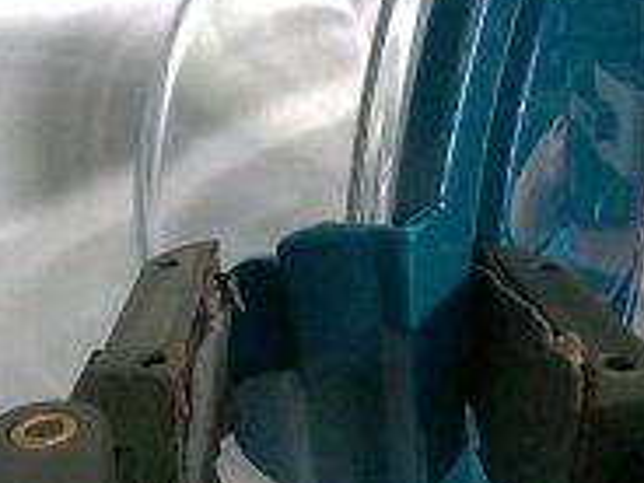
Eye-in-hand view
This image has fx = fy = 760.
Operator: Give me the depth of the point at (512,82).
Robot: 4.6 in
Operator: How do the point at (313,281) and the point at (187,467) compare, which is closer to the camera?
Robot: the point at (187,467)
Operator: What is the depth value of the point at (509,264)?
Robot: 4.0 in
